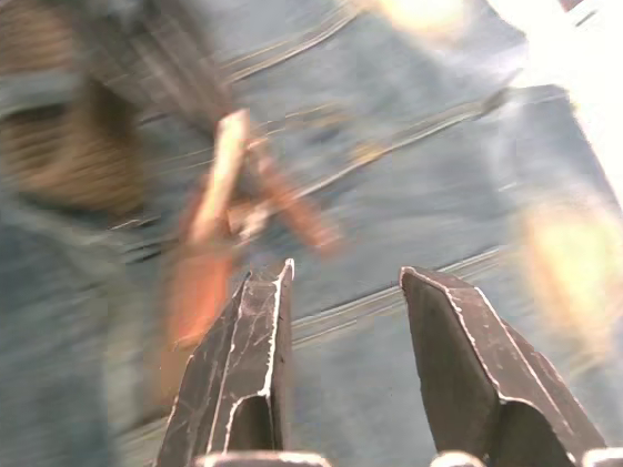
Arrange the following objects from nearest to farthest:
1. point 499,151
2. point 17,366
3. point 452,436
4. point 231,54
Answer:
point 452,436 < point 17,366 < point 231,54 < point 499,151

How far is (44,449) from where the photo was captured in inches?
5.33

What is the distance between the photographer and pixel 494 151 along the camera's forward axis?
29.3 centimetres

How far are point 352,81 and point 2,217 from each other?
0.195 m

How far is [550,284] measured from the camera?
283 millimetres

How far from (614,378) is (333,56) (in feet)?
0.910

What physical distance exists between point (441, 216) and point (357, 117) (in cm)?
7.8

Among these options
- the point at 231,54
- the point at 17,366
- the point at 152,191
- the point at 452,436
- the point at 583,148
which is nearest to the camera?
the point at 452,436

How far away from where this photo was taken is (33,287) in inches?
5.83

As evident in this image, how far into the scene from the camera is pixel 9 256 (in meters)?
0.148

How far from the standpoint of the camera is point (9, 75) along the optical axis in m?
0.154

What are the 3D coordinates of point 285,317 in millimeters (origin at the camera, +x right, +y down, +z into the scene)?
(-4, 15, 78)

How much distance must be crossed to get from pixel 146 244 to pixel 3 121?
0.210 ft

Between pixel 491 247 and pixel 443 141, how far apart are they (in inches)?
2.92

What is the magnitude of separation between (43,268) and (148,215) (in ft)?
0.133

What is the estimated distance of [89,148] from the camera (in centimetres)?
16.3

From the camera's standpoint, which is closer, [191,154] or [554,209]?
[191,154]

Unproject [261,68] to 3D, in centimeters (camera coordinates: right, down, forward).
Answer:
(-2.7, -9.1, 23.7)

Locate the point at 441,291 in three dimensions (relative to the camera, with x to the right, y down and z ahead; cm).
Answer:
(2.4, 1.1, 8.1)

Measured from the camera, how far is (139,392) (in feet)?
0.490

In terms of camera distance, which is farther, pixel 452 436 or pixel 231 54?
pixel 231 54

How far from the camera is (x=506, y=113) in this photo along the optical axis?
0.320 m

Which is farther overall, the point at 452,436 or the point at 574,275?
the point at 574,275
